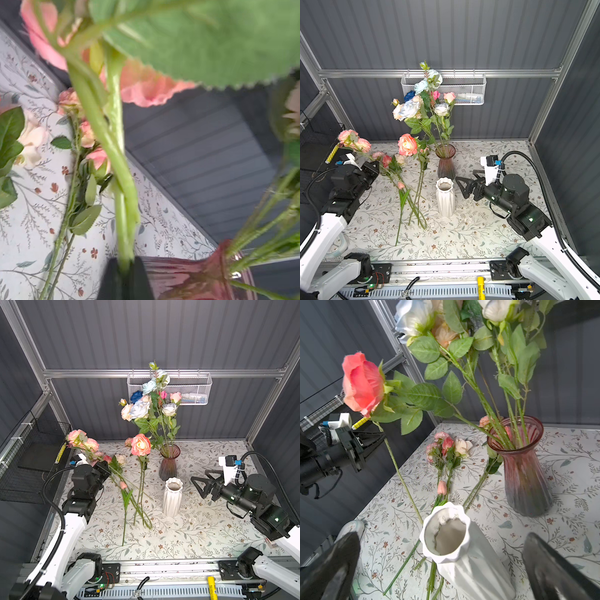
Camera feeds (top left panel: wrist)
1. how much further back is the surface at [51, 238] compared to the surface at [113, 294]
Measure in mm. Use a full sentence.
From the camera, the surface at [51, 238] is more distant than the surface at [113, 294] by 300 millimeters.
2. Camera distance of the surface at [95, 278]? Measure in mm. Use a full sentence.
Looking through the camera, the surface at [95, 278] is about 424 millimeters away.
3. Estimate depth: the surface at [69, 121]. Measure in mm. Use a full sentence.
In this image, the depth of the surface at [69, 121] is roughly 486 millimeters.
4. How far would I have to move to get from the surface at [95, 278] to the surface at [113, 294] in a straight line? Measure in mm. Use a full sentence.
Taking depth into account, the surface at [95, 278] and the surface at [113, 294] are 390 millimeters apart.
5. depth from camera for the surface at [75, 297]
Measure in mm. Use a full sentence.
From where the picture was taken, the surface at [75, 297] is about 379 millimeters away.
